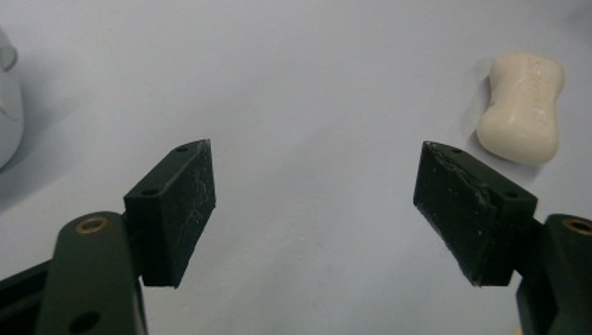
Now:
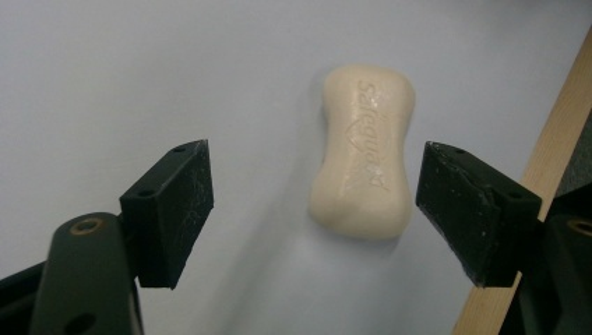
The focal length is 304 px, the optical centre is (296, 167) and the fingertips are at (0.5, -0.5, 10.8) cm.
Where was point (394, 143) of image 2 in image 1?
[552, 99]
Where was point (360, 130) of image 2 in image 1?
[528, 87]
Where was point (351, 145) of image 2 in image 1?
[521, 94]
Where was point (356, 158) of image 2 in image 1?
[524, 101]
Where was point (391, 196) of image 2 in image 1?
[549, 129]
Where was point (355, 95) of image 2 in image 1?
[525, 67]
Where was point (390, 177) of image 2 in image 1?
[549, 117]
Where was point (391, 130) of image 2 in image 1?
[551, 91]
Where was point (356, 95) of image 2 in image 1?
[526, 67]
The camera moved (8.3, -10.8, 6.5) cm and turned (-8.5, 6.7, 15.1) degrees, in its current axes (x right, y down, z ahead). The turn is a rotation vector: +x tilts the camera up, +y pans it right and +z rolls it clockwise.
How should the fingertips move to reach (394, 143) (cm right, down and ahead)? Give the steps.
Same point in image 1: (552, 99)
Lens distortion: small
Corrected for the turn = (552, 99) rotated by (8.5, -6.7, -15.1) degrees = (479, -2)
Disparity in y = -2 - 143 = -145 px
Pixels from centre = -2 - 167 = -169 px
Depth = (focal length × move down - pixels from centre × move ahead) / disparity = (304 × (-10.8) - (-169) × 6.5) / (-145) = (-3283.2 - (-1098.5)) / (-145) = -2184.7 / (-145) = 15.1 cm
Right of the camera = (x - centre x) × depth / focal length = (394 - 296) × 15.1 / 304 = 4.9 cm
Down from the camera = (y - centre y) × depth / focal length = (143 - 167) × 15.1 / 304 = -1.2 cm
Offset = (right, down, depth) - fingertips = (4.9, -1.2, 15.1) - (0.5, -0.5, 10.8) = (4.4, -0.7, 4.3) cm
Between the fingers? no
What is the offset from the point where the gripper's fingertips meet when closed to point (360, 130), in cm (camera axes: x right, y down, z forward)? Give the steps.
Same point in image 1: (528, 87)
Lens distortion: small
Corrected for the turn = (528, 87) rotated by (8.5, -6.7, -15.1) degrees = (456, -9)
Disparity in y = -9 - 130 = -139 px
Pixels from centre = -9 - 167 = -176 px
Depth = (focal length × move down - pixels from centre × move ahead) / disparity = (304 × (-10.8) - (-176) × 6.5) / (-139) = (-3283.2 - (-1144)) / (-139) = -2139.2 / (-139) = 15.4 cm
Right of the camera = (x - centre x) × depth / focal length = (360 - 296) × 15.4 / 304 = 3.2 cm
Down from the camera = (y - centre y) × depth / focal length = (130 - 167) × 15.4 / 304 = -1.9 cm
Offset = (right, down, depth) - fingertips = (3.2, -1.9, 15.4) - (0.5, -0.5, 10.8) = (2.7, -1.4, 4.6) cm
Between the fingers? no
